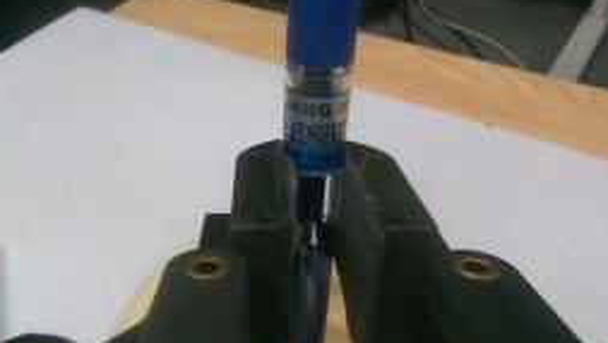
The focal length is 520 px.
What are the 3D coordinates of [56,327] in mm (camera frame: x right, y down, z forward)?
(-121, 76, 246)

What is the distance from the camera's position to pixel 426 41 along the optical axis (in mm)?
1554

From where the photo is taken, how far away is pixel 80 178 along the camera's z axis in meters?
0.321

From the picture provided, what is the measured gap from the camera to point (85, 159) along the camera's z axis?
334 mm

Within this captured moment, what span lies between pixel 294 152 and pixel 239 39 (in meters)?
0.403

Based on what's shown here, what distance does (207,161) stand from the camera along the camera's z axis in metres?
0.324

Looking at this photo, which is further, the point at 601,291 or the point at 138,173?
the point at 138,173

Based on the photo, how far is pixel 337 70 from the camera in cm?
7.8

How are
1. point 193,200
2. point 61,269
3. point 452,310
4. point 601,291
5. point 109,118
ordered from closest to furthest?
point 452,310, point 601,291, point 61,269, point 193,200, point 109,118

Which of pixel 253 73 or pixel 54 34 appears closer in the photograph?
pixel 253 73

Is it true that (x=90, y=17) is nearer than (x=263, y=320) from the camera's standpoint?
No

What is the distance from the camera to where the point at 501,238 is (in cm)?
27.0

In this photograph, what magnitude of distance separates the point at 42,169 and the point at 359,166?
30.0 cm

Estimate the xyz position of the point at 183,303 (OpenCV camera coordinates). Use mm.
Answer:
(-15, 16, 62)

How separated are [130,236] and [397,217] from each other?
0.239m

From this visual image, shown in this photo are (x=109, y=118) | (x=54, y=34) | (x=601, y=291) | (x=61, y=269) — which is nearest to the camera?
(x=601, y=291)

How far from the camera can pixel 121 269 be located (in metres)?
0.269

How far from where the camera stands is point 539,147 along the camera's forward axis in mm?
315

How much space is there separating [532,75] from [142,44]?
1.018 feet

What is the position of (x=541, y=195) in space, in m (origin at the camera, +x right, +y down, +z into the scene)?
(0.125, 0.013, 0.289)

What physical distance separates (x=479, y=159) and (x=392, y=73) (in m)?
0.127

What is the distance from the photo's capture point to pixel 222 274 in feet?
0.224

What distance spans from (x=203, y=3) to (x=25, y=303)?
14.24 inches
